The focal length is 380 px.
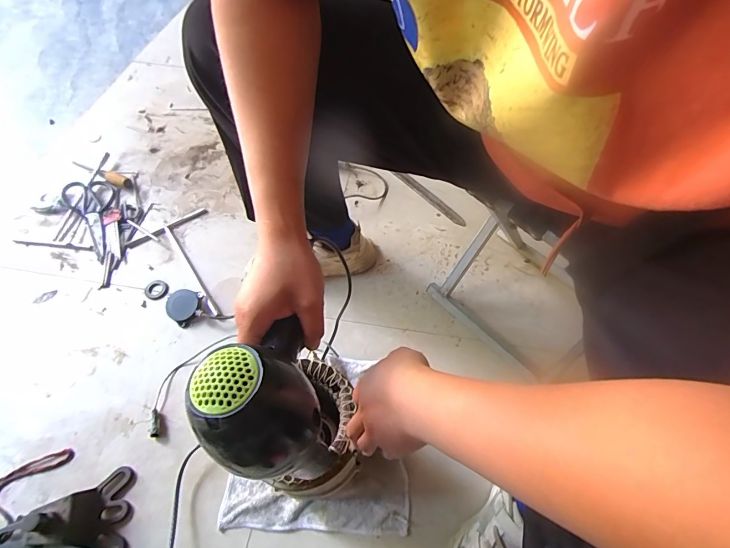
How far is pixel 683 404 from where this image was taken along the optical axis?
0.155m

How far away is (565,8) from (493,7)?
5.5cm

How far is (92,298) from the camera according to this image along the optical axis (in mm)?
751

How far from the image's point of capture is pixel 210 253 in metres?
0.827

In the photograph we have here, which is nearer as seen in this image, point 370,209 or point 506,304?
point 506,304

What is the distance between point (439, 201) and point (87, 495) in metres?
0.847

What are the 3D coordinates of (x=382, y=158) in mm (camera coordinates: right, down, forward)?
(22, -147, 478)

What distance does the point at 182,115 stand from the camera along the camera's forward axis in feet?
3.562

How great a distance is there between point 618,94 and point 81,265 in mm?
947

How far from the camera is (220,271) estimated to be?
792 mm

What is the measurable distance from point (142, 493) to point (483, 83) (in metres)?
0.682

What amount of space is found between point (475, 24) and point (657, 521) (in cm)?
23.8

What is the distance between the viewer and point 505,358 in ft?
2.190

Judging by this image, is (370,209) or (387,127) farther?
(370,209)

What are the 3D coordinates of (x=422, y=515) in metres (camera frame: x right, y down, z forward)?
(0.085, 0.354, 0.554)

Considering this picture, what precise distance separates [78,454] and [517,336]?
0.765 metres

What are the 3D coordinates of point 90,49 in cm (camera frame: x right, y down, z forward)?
(-91.0, -74.4, 125.2)

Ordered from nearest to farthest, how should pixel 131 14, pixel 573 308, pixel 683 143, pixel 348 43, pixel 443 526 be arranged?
pixel 683 143 → pixel 348 43 → pixel 443 526 → pixel 573 308 → pixel 131 14

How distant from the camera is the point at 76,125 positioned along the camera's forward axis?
1.014 metres

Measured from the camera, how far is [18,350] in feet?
2.213

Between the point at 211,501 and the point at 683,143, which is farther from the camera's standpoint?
the point at 211,501

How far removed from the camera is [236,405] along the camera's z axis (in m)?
0.230

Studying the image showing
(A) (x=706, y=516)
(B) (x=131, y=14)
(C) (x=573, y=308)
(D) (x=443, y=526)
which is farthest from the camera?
(B) (x=131, y=14)
